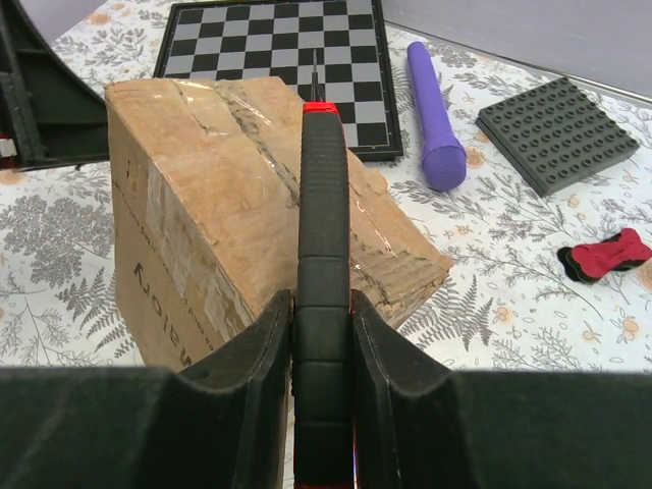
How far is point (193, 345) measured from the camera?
212mm

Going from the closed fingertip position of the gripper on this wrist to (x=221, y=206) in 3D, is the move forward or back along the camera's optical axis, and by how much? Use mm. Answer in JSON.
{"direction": "forward", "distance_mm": 26}

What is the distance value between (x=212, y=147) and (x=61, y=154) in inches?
4.52

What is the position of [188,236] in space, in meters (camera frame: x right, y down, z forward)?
(-0.060, -0.005, 0.175)

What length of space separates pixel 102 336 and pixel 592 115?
0.586 meters

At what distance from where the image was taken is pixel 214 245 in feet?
0.541

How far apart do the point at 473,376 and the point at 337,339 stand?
8.1 centimetres

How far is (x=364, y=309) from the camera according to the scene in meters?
0.124

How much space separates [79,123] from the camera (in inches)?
9.55

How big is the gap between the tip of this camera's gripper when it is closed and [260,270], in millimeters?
31

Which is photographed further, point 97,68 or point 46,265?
point 97,68

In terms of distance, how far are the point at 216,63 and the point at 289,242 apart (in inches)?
17.92

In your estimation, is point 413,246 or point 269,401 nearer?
point 269,401

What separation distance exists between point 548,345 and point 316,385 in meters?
0.334

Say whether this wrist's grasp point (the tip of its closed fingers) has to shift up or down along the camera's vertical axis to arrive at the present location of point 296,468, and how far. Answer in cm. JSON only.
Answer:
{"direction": "down", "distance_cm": 4.0}

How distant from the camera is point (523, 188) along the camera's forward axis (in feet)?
1.464

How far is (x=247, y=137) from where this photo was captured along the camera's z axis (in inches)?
8.05

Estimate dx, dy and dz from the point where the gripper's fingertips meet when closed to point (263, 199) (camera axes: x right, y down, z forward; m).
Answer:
(-0.028, -0.042, 0.035)

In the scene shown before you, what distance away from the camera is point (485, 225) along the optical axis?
42.7cm

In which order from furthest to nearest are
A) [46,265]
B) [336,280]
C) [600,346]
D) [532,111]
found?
[532,111], [46,265], [600,346], [336,280]

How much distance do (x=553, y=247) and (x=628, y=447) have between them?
1.436ft

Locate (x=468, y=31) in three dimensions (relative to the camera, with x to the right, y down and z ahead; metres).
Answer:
(0.204, -0.313, 0.569)

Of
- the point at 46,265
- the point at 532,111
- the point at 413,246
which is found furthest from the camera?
the point at 532,111

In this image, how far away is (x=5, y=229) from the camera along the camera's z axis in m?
0.452

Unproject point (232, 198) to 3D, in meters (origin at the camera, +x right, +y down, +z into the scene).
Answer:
(-0.042, -0.023, 0.180)

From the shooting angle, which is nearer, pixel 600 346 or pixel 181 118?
pixel 181 118

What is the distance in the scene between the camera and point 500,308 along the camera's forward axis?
38.5cm
